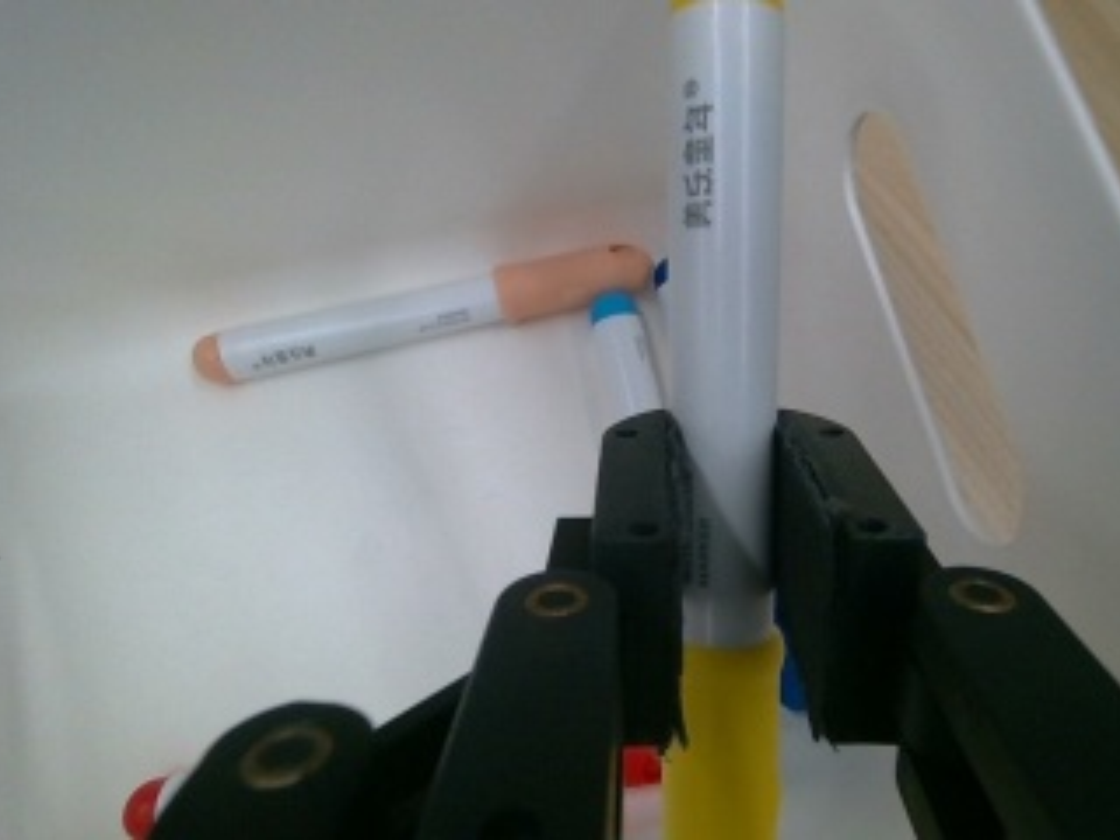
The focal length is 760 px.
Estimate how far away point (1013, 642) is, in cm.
6.3
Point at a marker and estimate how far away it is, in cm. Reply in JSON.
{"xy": [530, 288], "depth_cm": 22.3}
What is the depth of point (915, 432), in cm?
14.8
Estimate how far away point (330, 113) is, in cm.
17.3
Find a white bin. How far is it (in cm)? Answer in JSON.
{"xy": [211, 551], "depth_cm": 21.0}
